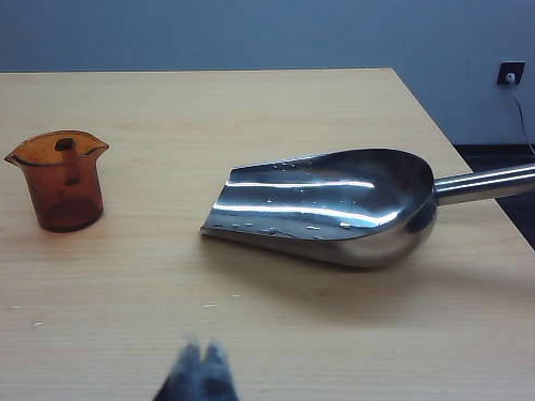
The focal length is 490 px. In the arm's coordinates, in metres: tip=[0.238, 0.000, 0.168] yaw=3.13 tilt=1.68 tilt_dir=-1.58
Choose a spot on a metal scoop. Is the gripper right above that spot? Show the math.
Metal scoop: pixel (327, 205)
Spot straight below the gripper: below the image
Error right in the image ~ 0.063 m
Error up in the image ~ 0.255 m
Image right, in the arm's axes = (cos(yaw), sin(yaw)) = (cos(3.13), sin(3.13)) = (-1.000, 0.012)
Image up, in the arm's axes = (-sin(yaw), cos(yaw)) = (-0.012, -1.000)
Move = error right * image right + error up * image up = 0.063 * (-1.000, 0.012) + 0.255 * (-0.012, -1.000) = (-0.066, -0.254) m
New position = tip + move = (0.238, 0.000) + (-0.066, -0.254) = (0.172, -0.254) m
Length of the move = sqrt((-0.066)**2 + (-0.254)**2) = 0.262 m
Lined up (within 0.02 m)? 0.262 >= 0.02, so no
